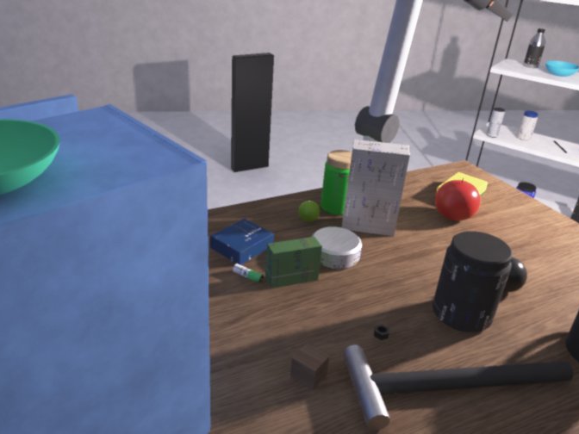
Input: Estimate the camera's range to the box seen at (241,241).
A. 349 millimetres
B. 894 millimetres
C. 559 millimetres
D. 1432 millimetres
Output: B.
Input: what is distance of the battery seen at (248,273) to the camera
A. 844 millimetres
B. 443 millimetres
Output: A.
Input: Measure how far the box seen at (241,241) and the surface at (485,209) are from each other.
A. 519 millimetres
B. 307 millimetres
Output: A.
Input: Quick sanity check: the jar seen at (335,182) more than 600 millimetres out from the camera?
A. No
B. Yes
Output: B.
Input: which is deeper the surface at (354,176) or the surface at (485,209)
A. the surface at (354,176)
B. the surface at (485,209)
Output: B.
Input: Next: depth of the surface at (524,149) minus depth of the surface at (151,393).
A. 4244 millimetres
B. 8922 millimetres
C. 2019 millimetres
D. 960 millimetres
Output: C.
